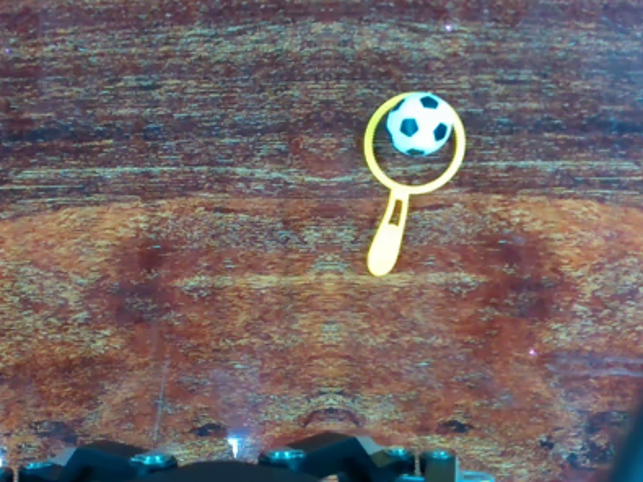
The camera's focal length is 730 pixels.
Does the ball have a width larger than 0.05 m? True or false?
false

